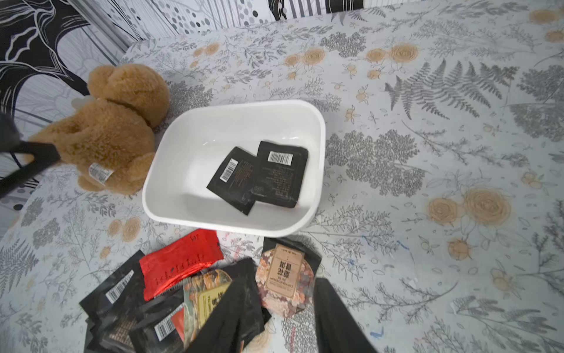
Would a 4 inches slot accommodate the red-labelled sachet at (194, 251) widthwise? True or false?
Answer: true
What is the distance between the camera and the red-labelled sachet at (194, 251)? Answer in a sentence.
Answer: That's 10.4 inches.
